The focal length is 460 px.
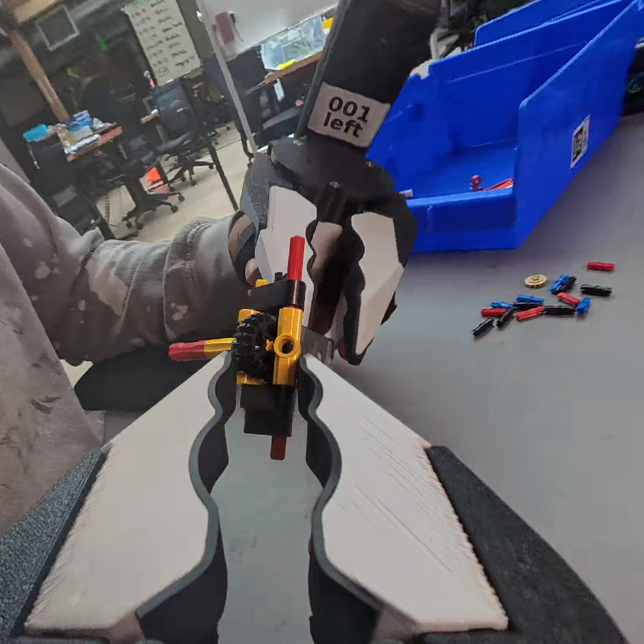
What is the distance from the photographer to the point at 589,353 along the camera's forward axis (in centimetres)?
26.8

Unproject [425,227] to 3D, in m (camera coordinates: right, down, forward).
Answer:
(0.081, -0.072, 0.414)

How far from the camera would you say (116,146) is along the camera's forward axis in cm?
439.3

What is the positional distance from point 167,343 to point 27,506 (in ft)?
0.643

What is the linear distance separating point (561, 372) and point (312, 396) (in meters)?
0.195

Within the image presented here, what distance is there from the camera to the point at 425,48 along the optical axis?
0.250 metres

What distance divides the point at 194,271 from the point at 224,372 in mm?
270

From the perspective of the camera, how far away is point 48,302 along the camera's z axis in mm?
395

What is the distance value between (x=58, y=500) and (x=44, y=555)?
0.013 metres

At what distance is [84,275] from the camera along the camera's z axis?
412mm

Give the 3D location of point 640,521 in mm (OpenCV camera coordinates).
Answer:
(121, 78, 179)

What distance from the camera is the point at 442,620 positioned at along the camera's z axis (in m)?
0.060

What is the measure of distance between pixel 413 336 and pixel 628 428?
0.470ft

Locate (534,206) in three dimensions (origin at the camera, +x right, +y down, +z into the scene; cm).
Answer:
(15.7, -8.1, 39.3)

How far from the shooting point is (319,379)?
119 millimetres

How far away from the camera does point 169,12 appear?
2238 mm

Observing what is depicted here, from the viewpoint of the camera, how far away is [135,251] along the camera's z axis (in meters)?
0.410
